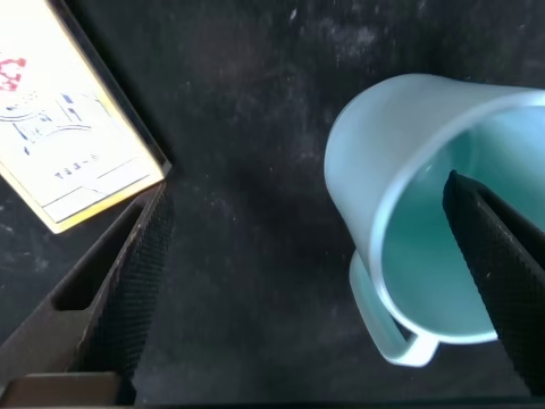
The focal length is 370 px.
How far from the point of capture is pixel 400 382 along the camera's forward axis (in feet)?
0.817

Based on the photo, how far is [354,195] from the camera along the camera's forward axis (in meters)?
0.121

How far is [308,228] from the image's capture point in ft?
0.665

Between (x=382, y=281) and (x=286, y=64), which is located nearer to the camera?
(x=382, y=281)

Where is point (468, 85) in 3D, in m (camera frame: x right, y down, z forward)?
(0.061, -0.037, 0.111)

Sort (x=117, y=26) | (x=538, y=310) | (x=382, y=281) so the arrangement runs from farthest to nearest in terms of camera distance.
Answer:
(x=117, y=26), (x=382, y=281), (x=538, y=310)

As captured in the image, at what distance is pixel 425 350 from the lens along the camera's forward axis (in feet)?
0.412

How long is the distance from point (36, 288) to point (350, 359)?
19.3 centimetres

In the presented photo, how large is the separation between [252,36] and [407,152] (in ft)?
0.324

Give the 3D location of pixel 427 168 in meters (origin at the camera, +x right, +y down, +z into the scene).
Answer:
(0.077, -0.018, 0.181)

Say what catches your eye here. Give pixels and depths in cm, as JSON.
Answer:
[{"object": "card box", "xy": [25, 114], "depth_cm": 15.2}]

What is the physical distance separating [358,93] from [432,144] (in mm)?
93

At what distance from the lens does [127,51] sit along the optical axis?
6.30 inches

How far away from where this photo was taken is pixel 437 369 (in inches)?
9.78

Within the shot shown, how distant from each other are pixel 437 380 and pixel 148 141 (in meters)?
0.244

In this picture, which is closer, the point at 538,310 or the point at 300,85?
the point at 538,310

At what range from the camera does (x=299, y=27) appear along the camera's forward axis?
0.526ft

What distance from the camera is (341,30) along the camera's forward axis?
0.531ft
